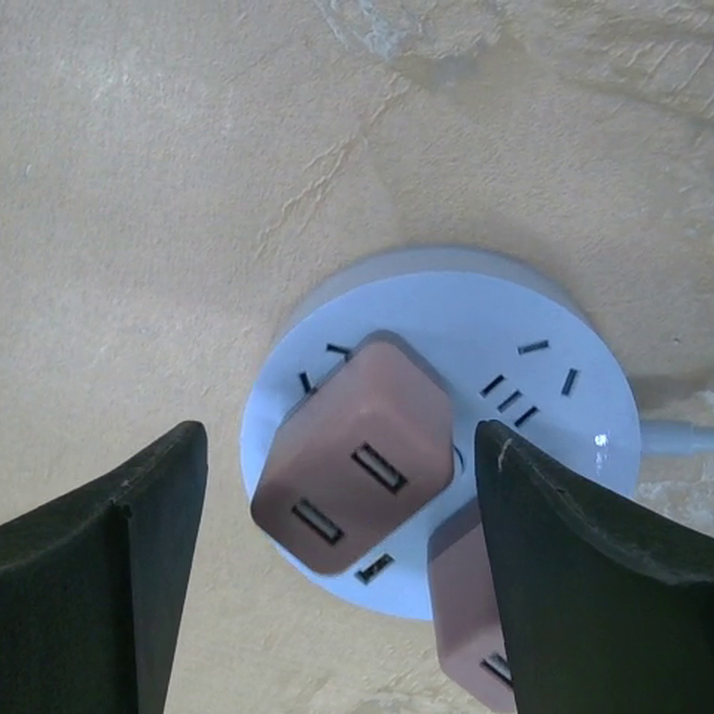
If a wiper moved rightward across the whole photo, which would it pass later, the white power strip located at [513, 348] or the plug located at [360, 461]?
A: the white power strip
B: the plug
A

With a barrier placed midway between the plug located at [360, 461] and the white power strip located at [513, 348], which side of it in the image, right or left, would the arm reach to grab the white power strip located at [513, 348]?
A: left
B: right
B

